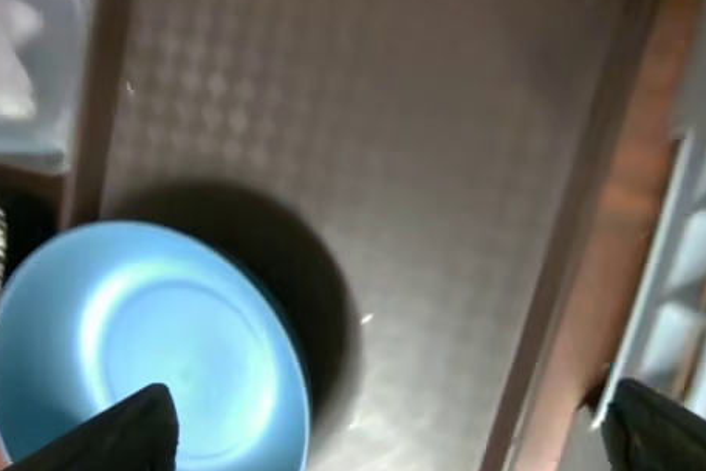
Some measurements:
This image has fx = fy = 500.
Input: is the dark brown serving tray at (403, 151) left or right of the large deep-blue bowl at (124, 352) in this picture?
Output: right
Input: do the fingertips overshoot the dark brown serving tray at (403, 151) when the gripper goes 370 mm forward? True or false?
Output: true
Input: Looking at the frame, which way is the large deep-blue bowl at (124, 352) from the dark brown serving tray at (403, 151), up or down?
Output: down
